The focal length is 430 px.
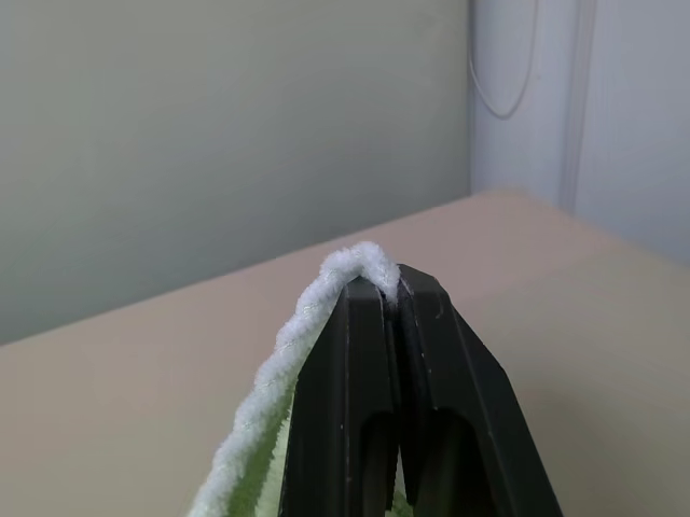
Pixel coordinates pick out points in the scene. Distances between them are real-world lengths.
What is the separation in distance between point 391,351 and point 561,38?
673 millimetres

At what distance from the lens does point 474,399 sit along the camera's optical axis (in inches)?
2.38

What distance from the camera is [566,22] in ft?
1.87

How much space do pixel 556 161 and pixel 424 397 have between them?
71.0 centimetres

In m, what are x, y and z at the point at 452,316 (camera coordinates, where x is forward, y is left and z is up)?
(0.073, -0.019, -0.010)

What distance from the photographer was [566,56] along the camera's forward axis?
0.59 meters

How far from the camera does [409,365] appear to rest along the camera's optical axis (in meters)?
0.07

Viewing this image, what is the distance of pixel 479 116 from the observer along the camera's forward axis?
0.77m

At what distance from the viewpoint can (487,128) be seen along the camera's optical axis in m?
0.76

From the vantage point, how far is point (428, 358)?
0.211 ft

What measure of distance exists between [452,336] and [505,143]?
0.76m

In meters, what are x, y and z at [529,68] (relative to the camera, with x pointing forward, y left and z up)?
(0.642, -0.287, 0.285)

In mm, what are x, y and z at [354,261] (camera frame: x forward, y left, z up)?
(96, -3, -1)

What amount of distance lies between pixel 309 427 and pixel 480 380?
0.03 meters

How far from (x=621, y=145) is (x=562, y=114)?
104mm

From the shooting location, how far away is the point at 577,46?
570 millimetres

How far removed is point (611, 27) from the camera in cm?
52.0

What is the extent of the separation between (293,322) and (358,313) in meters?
0.03
